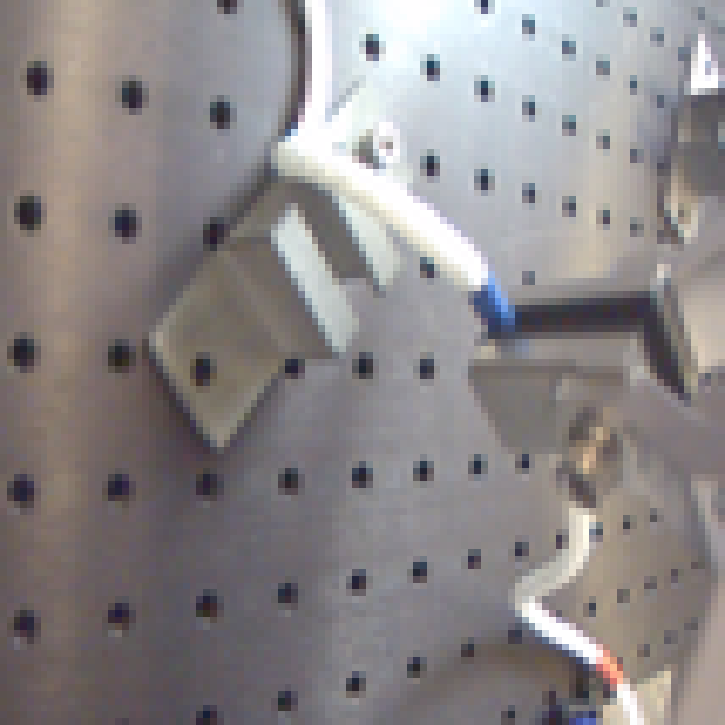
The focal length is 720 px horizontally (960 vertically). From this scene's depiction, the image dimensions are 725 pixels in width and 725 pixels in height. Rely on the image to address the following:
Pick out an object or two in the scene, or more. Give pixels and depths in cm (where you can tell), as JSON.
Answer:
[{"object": "grey metal fixture", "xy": [260, 315], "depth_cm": 18.6}, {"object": "cable", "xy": [369, 193]}]

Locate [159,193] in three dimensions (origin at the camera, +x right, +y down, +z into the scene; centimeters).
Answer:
(-5.1, -3.2, 17.2)

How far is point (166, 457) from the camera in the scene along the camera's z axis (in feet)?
0.574

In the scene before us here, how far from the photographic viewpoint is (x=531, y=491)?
25.9cm

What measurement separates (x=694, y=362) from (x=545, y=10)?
0.181m

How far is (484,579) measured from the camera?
0.245 meters

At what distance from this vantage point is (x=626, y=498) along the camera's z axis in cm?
30.0

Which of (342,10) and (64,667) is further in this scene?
(342,10)

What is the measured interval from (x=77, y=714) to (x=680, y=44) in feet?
1.134

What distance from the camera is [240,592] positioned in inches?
7.40

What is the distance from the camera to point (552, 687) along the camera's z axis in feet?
0.888

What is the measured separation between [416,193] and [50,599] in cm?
14.0

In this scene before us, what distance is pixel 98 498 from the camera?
6.46 inches

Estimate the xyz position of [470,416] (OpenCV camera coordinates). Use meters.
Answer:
(0.037, 0.014, 0.239)

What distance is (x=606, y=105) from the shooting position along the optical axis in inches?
11.24

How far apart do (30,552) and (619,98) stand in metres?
0.266

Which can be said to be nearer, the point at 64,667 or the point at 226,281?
the point at 64,667

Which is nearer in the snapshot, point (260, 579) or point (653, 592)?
point (260, 579)
